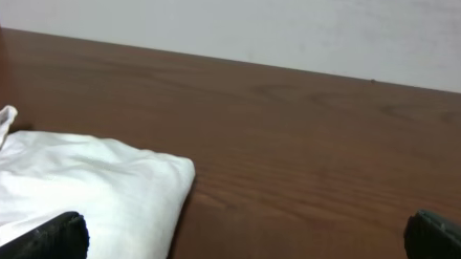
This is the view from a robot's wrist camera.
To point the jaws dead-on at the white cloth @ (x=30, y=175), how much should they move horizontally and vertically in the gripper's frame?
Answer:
184 mm to the left, then 105 mm down
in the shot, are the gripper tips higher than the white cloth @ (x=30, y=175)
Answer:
No
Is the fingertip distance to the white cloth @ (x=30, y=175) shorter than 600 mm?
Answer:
Yes
